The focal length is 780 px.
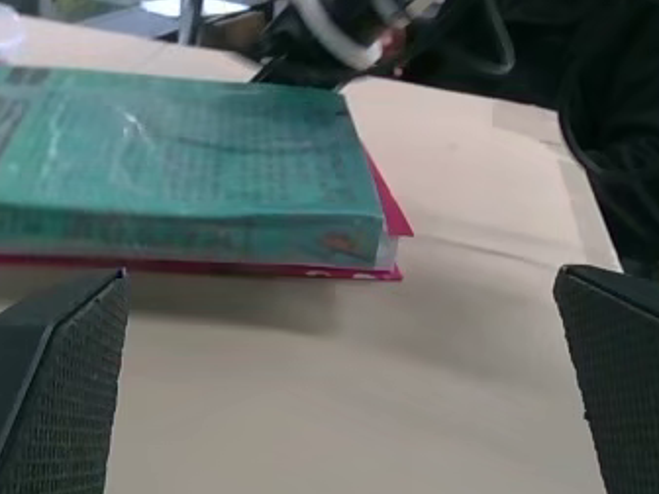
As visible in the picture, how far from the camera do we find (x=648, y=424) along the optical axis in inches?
3.22

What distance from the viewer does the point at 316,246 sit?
35.2cm

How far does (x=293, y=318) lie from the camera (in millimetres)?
345

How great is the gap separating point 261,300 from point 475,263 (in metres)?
0.128

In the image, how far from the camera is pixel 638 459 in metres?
0.083

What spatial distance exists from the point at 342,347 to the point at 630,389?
0.249 m

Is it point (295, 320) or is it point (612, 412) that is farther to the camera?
point (295, 320)

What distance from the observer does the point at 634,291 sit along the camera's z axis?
0.299 feet

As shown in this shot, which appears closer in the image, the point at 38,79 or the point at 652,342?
the point at 652,342

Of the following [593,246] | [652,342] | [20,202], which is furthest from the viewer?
[593,246]

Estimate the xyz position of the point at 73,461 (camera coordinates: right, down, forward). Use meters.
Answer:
(-0.026, 0.022, 0.076)

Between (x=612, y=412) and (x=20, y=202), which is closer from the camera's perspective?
(x=612, y=412)

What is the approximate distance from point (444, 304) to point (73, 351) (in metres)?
0.307

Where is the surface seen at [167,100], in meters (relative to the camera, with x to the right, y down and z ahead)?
(-0.090, -0.082, 0.425)

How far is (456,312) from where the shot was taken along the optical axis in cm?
37.0

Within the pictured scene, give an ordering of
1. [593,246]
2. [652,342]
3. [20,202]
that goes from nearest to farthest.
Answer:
[652,342] < [20,202] < [593,246]

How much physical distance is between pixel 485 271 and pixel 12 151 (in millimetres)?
244

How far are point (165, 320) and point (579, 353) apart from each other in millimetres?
253

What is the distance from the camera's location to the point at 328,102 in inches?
17.68

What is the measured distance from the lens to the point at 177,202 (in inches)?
13.20

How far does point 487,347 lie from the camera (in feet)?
1.140

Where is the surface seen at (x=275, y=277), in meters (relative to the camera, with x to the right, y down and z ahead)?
(-0.026, 0.015, 0.376)

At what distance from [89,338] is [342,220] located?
0.266 m
